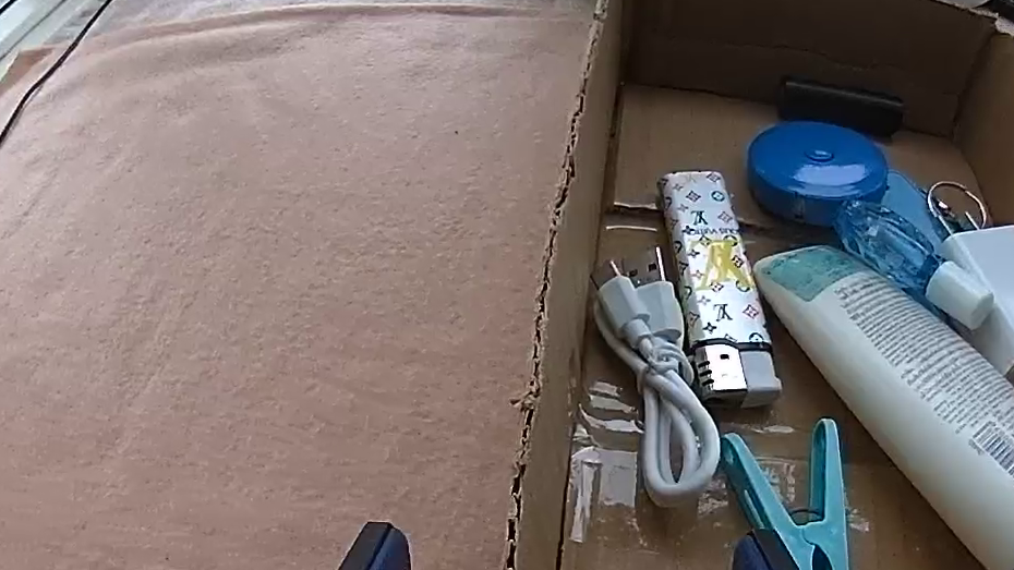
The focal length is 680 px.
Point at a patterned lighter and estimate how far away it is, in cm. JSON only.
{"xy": [716, 287], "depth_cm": 19.0}
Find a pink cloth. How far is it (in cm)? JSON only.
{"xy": [188, 270], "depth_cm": 21.4}
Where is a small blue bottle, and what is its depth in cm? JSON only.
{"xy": [891, 243], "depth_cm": 18.4}
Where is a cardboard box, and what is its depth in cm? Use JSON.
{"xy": [566, 230], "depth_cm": 14.6}
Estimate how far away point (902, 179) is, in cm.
22.4
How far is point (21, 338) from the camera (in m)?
0.197
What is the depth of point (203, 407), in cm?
18.5
